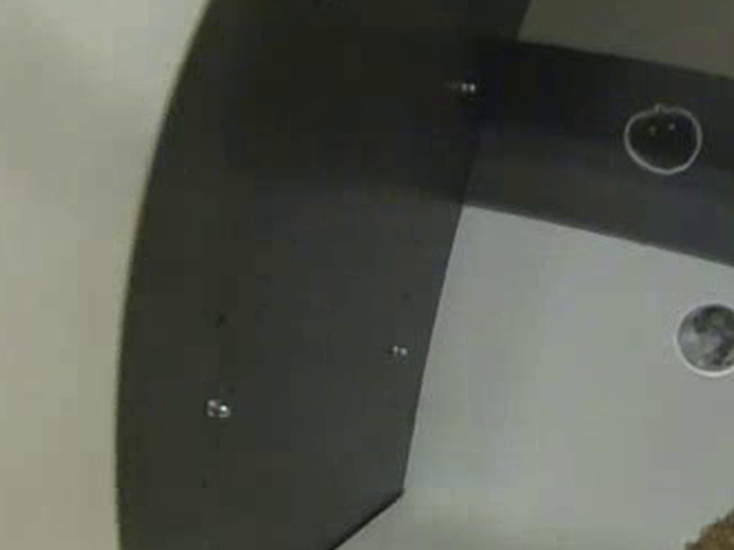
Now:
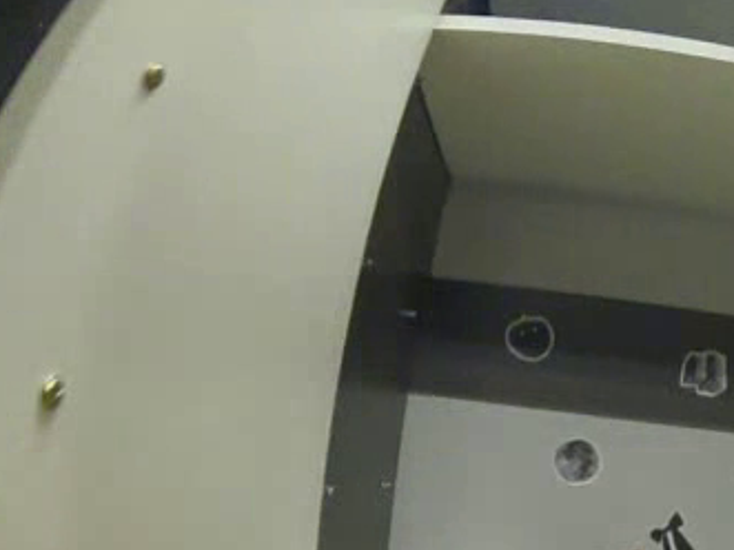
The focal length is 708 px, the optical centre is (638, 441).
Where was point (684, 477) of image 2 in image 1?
out of view
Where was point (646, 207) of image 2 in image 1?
out of view
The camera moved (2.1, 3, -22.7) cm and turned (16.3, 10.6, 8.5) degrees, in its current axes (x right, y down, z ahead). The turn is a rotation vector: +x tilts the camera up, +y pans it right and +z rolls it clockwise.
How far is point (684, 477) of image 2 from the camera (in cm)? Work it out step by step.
In image 1: out of view, so can't triangulate
Estimated depth: about 63.7 cm
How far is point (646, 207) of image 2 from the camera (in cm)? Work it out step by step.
In image 1: out of view, so can't triangulate
Estimated depth: about 61.3 cm
